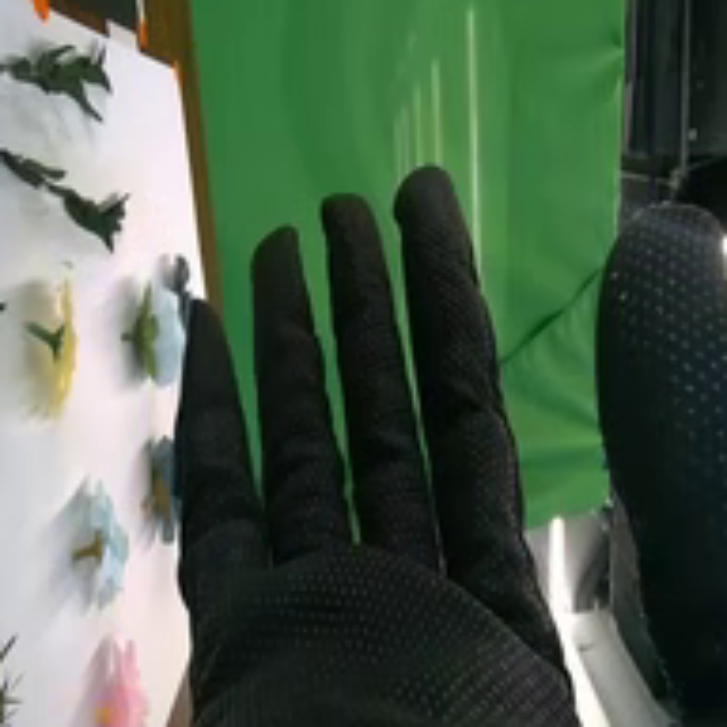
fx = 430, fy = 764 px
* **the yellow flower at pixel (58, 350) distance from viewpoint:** 24 centimetres
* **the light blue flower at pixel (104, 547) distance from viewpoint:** 27 centimetres
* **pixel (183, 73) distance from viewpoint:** 49 centimetres
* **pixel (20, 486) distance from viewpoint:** 22 centimetres
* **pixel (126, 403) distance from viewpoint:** 31 centimetres
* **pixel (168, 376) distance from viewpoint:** 34 centimetres
